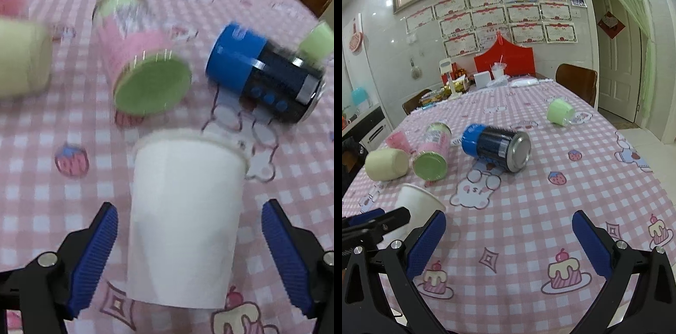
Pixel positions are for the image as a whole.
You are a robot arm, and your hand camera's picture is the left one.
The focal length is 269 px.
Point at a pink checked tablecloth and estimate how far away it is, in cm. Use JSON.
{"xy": [12, 194], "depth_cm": 16.2}
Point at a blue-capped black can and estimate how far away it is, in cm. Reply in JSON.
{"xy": [269, 72], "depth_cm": 23.4}
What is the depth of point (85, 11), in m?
0.337
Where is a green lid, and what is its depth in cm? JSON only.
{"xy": [147, 68], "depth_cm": 19.0}
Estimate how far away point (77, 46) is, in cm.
28.1
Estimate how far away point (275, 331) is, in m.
0.141
